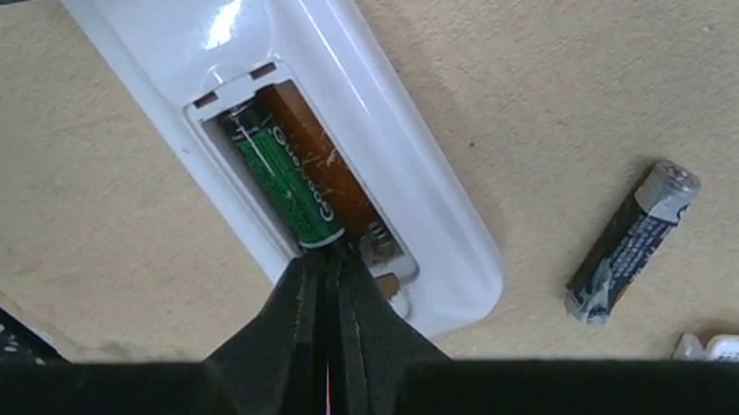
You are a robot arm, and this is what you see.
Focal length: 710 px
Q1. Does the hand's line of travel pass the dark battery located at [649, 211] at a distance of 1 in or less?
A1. no

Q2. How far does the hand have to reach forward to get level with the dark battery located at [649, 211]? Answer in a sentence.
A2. The gripper's remaining advance to be level with the dark battery located at [649, 211] is 0.007 m.

